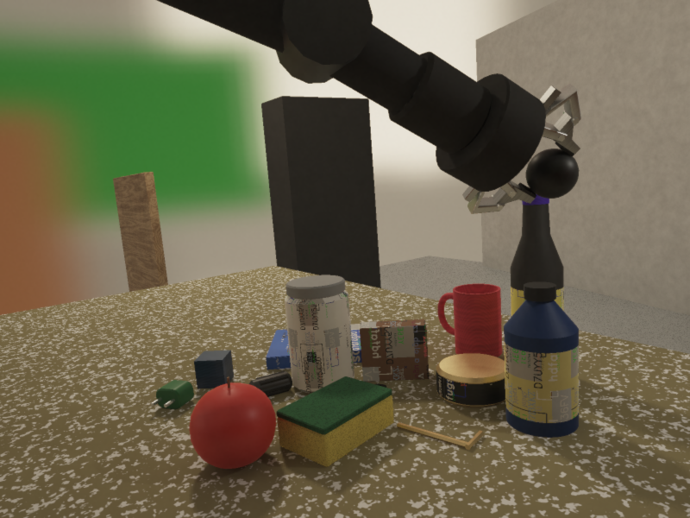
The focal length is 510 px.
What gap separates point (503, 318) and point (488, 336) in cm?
20.3

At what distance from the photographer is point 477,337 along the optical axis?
0.70m

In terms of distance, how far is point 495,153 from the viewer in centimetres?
35.2

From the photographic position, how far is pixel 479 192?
1.351ft

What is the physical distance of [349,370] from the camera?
25.20 inches

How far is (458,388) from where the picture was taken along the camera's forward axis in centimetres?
56.3

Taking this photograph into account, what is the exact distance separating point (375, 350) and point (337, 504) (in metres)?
0.25

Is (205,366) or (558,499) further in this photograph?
(205,366)

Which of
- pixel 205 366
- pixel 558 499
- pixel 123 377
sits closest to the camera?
pixel 558 499

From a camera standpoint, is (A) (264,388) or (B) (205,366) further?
(B) (205,366)

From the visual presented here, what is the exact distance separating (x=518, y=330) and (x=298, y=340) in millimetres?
260

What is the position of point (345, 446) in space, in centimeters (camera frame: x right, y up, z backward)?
(0.0, -17.8, -48.4)

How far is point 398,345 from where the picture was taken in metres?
0.65

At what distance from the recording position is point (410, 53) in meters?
0.34

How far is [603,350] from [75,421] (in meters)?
0.69

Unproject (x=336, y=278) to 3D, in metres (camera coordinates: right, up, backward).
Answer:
(-0.010, -0.025, -0.647)

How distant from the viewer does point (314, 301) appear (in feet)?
1.99
